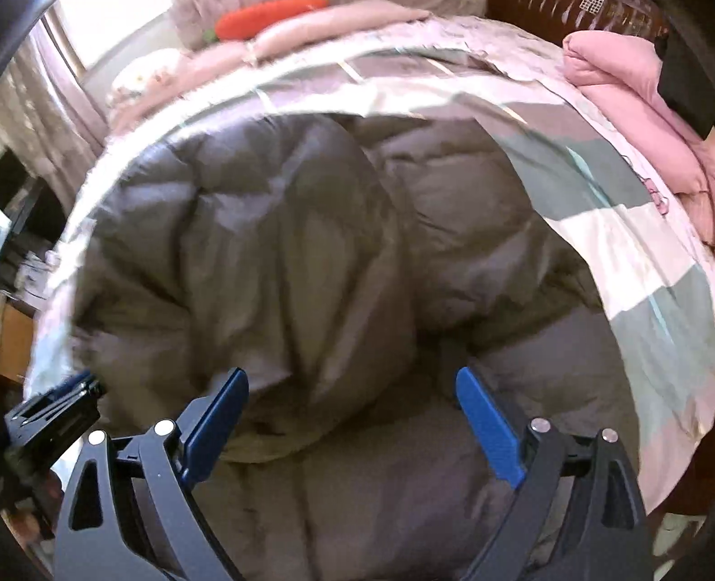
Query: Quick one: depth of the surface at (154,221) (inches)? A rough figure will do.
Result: It's about 6 in away.
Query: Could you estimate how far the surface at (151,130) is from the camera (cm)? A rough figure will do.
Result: Around 58 cm.
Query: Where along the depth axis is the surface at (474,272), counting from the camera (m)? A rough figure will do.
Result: Roughly 0.19 m from the viewpoint.
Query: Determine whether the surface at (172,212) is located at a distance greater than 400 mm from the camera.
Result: no
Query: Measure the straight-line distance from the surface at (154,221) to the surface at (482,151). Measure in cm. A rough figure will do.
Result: Roughly 28 cm.
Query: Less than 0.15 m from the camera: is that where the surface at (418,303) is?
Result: no
